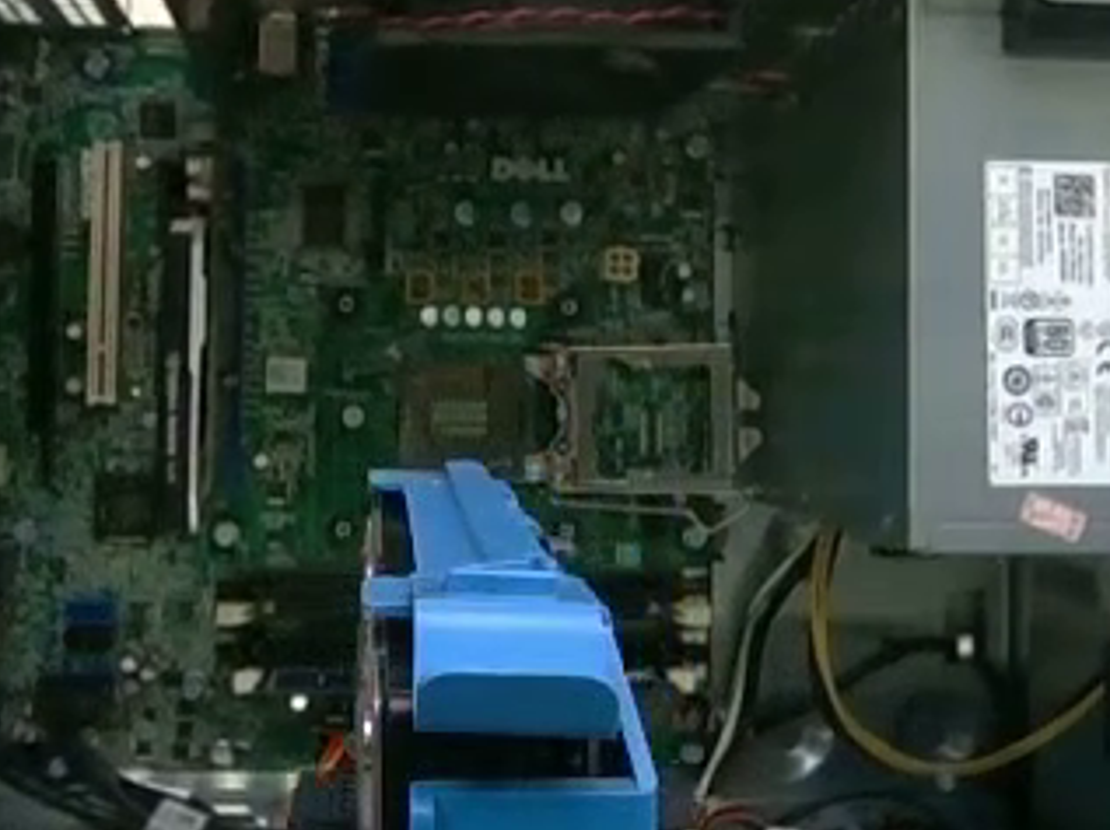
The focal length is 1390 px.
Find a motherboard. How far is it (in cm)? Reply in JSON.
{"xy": [264, 299], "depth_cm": 46.6}
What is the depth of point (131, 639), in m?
0.457
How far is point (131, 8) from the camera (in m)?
0.446
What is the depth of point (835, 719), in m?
0.439
